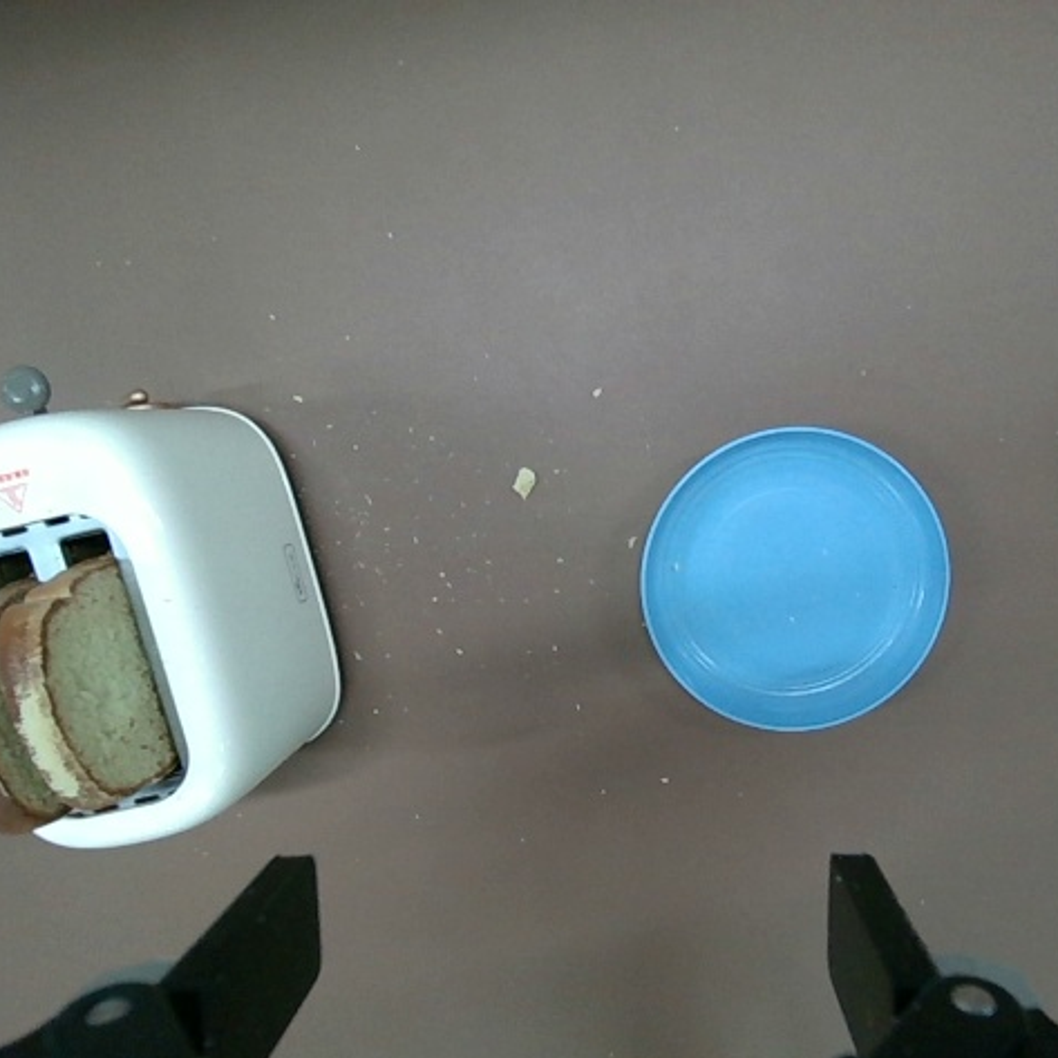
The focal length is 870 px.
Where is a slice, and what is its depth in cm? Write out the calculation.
Pixel: (90, 716)
Endpoints: (47, 582), (116, 800)
Apparent size = sqrt((116 - 47)^2 + (800 - 582)^2) = 229 px
Actual size ≈ 10.4 cm
Distance from the camera = focal length * actual size / apparent size = 870 * 10.4 / 229 = 39.5 cm
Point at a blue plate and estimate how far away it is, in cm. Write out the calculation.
Pixel: (795, 575)
Endpoints: (643, 579), (949, 579)
Apparent size = 949 - 643 = 306 px
Actual size ≈ 19.8 cm
Distance from the camera = focal length * actual size / apparent size = 870 * 19.8 / 306 = 56.3 cm
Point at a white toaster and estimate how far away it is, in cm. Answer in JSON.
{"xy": [180, 490], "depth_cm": 43.7}
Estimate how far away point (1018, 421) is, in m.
0.561
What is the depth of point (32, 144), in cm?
54.4
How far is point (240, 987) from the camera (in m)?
0.121
